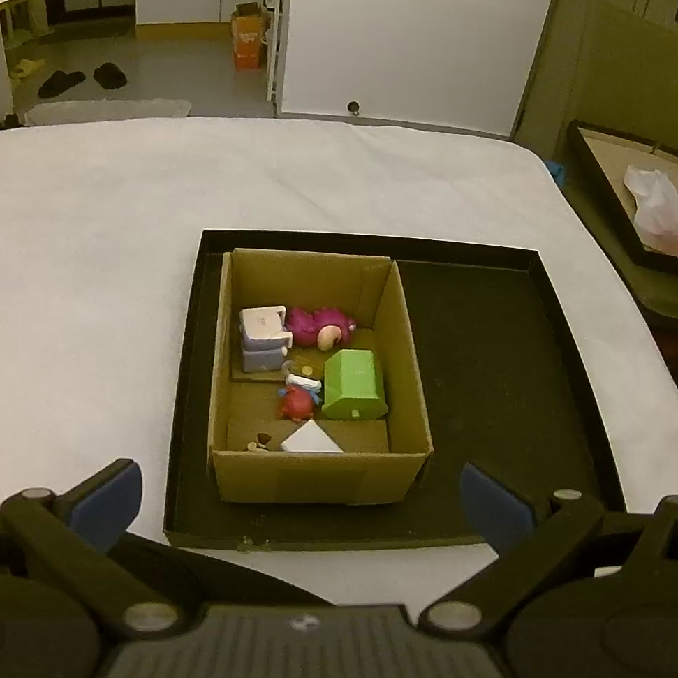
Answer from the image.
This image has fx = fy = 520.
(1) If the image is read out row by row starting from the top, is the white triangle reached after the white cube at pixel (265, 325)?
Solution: yes
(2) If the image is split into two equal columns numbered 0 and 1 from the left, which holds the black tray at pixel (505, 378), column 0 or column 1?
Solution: column 1
